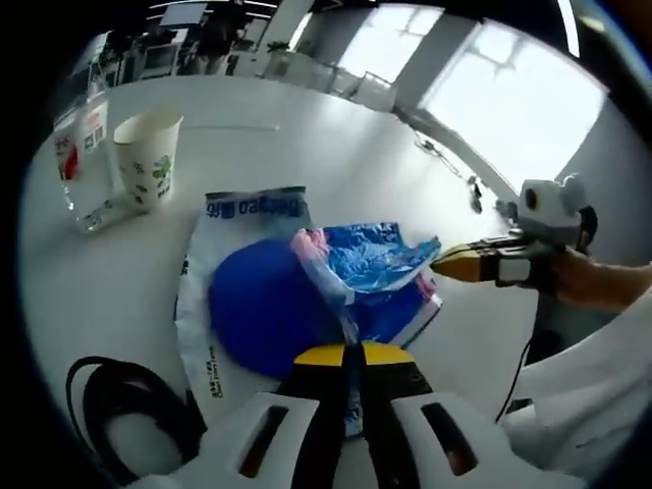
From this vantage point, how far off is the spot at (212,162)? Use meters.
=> 0.214
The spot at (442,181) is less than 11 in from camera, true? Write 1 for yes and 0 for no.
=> 0
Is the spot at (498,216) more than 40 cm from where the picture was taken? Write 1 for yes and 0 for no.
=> 1
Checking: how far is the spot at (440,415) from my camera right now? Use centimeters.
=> 4.7
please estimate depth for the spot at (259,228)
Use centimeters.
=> 17.9
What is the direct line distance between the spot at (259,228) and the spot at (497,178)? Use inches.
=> 84.9
